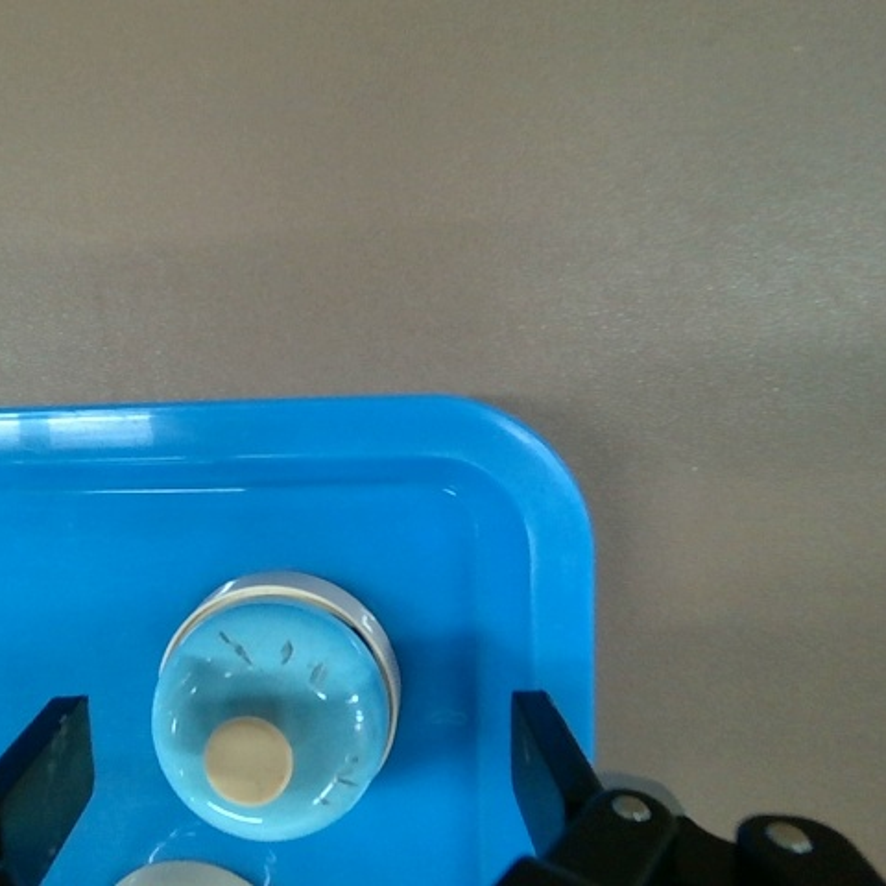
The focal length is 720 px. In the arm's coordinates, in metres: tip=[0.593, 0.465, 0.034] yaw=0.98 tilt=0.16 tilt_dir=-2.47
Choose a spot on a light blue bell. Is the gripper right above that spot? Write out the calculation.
Light blue bell: at (277, 711)
Where the gripper would land: (300, 705)
Gap right in the image ≈ -0.004 m
Gap up in the image ≈ 0.001 m
Image right, in the arm's axes = (cos(yaw), sin(yaw)) = (cos(0.98), sin(0.98)) = (0.557, 0.830)
Image up, in the arm's axes = (-sin(yaw), cos(yaw)) = (-0.830, 0.557)
Move = gap right × image right + gap up × image up = -0.004 × (0.557, 0.830) + 0.001 × (-0.830, 0.557) = (-0.003, -0.003) m
Goal = tip + move = (0.593, 0.465) + (-0.003, -0.003) = (0.590, 0.462) m
Distance to move = √((-0.003)² + (-0.003)²) = 0.004 m
Lined up (within 0.02 m)? 0.004 < 0.02, so yes
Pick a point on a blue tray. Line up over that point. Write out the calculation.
Blue tray: at (549, 536)
Where the gripper would land: (300, 705)
Gap right in the image ≈ 0.055 m
Gap up in the image ≈ 0.040 m
Image right, in the arm's axes = (cos(yaw), sin(yaw)) = (cos(0.98), sin(0.98)) = (0.557, 0.830)
Image up, in the arm's axes = (-sin(yaw), cos(yaw)) = (-0.830, 0.557)
Move = gap right × image right + gap up × image up = 0.055 × (0.557, 0.830) + 0.040 × (-0.830, 0.557) = (-0.003, 0.068) m
Goal = tip + move = (0.593, 0.465) + (-0.003, 0.068) = (0.590, 0.533) m
Distance to move = √((-0.003)² + 0.068²) = 0.068 m
Lined up already (within 0.02 m)? 0.068 ≥ 0.02, so no
